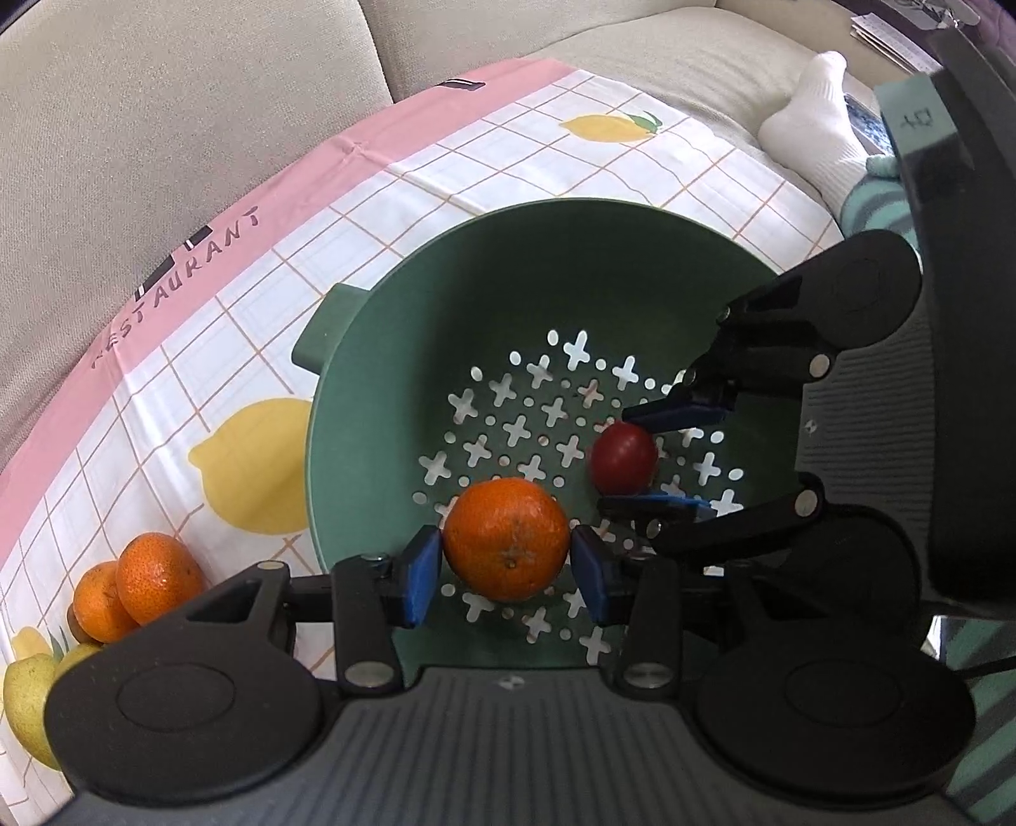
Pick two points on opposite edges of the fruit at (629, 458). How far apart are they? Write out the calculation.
True size ≈ 3.1 cm
Edge pixels: (588, 458), (658, 458)
Size in pixels = 658 - 588 = 70 px
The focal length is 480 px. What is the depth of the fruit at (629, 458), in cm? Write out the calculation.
Depth = focal length × true size / size in pixels = 480 × 3.1 / 70 = 21.3 cm
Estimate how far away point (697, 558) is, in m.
0.136
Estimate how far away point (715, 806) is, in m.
0.035
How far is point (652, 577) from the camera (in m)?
0.094
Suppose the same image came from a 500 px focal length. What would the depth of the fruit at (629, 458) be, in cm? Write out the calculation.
Depth = focal length × true size / size in pixels = 500 × 3.1 / 70 = 22.1 cm
